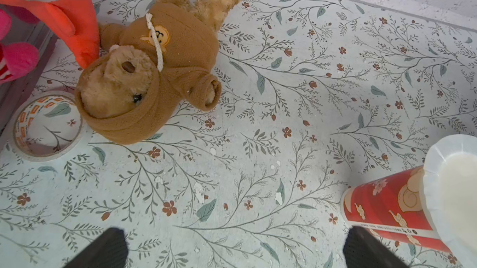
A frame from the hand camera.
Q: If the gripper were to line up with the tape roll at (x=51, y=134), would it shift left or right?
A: left
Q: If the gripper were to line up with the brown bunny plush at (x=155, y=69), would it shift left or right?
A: left
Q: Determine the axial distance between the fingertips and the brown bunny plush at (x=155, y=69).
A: 0.212 m
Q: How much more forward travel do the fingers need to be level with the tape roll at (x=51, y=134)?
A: 0.211 m
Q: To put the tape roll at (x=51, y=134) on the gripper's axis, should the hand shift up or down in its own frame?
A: down
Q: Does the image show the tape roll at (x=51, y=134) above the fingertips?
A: yes
